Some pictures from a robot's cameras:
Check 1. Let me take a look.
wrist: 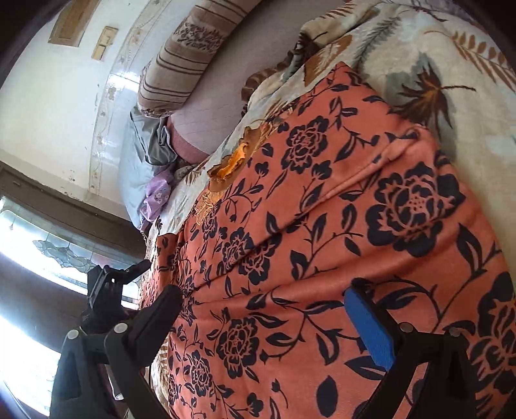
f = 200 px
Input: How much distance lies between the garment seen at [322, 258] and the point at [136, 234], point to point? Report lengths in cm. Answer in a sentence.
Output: The point at [136, 234] lies at a distance from the garment seen at [322, 258] of about 136.9 cm.
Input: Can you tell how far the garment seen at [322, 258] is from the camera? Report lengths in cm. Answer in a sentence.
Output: The z-distance from the camera to the garment seen at [322, 258] is 15.1 cm.
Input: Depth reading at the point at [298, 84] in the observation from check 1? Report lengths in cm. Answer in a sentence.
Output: The point at [298, 84] in the observation from check 1 lies at roughly 29.0 cm from the camera.
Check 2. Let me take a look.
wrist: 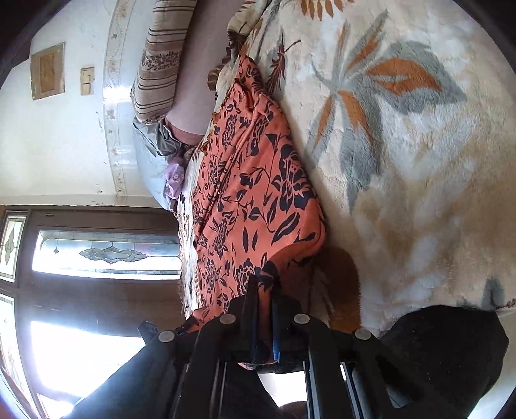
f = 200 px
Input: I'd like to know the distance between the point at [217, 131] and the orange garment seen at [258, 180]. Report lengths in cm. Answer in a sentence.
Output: The real-world distance between the point at [217, 131] and the orange garment seen at [258, 180] is approximately 24.0 cm.
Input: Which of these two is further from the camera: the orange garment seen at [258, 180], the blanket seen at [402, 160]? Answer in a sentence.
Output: Of the orange garment seen at [258, 180] and the blanket seen at [402, 160], the camera is farther from the orange garment.
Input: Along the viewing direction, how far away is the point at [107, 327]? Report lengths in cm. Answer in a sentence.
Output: The point at [107, 327] lies at roughly 88.2 cm from the camera.
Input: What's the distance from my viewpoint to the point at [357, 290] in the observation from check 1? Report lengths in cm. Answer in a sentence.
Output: The range from the camera to the point at [357, 290] in the observation from check 1 is 9.9 cm.
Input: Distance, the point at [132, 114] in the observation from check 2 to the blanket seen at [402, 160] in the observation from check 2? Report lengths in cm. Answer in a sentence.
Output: Going straight from the point at [132, 114] in the observation from check 2 to the blanket seen at [402, 160] in the observation from check 2 covers 118.3 cm.
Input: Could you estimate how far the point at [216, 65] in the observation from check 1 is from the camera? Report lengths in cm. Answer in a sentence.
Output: Along the camera's viewing axis, the point at [216, 65] in the observation from check 1 is 37.5 cm out.
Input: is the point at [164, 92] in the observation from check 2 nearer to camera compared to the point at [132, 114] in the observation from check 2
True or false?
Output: True
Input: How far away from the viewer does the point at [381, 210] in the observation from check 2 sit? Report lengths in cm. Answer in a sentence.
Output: The point at [381, 210] in the observation from check 2 has a depth from the camera of 9.8 cm.
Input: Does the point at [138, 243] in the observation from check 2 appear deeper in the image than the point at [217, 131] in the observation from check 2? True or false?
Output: True
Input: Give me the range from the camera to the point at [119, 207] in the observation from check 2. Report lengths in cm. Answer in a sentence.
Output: From the lens, the point at [119, 207] in the observation from check 2 is about 128.9 cm away.
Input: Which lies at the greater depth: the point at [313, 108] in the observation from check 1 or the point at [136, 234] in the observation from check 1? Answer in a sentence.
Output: Between the point at [313, 108] in the observation from check 1 and the point at [136, 234] in the observation from check 1, the more distant from the lens is the point at [136, 234] in the observation from check 1.
